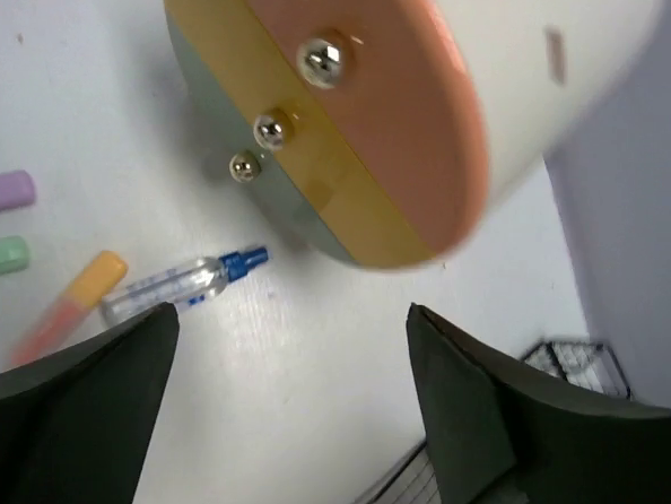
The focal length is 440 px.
the bottle sideways distance from gripper = Left 9.5 cm
gripper advance to level with the bottle = 11.6 cm
